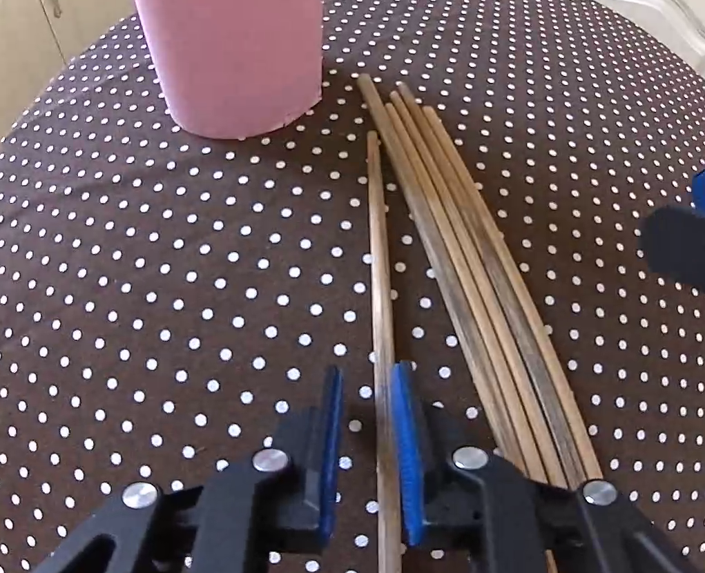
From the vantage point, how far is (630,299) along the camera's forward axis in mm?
155

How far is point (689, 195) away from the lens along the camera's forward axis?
18.7cm

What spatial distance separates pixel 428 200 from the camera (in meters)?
0.17

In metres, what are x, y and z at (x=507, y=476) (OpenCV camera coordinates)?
(0.029, 0.036, 0.072)

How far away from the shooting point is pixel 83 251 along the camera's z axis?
15.3 centimetres

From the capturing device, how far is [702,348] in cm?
14.5

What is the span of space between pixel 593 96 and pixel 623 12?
500 mm

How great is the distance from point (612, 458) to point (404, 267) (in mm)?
108

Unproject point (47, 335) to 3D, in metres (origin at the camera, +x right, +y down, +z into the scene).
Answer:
(-0.120, 0.020, 0.137)

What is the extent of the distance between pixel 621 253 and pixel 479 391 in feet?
0.32

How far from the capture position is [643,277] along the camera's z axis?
16.1 centimetres

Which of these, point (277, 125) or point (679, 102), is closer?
point (277, 125)

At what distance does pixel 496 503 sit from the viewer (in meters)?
0.07

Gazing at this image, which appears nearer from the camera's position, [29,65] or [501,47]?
[501,47]

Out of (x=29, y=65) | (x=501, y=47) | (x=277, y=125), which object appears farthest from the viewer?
(x=29, y=65)

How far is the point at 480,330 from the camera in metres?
0.14

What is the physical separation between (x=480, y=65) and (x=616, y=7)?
536 millimetres

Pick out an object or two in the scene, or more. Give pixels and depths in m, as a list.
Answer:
- pink cup (221, 16): 0.126 m
- dotted desk (118, 258): 0.153 m
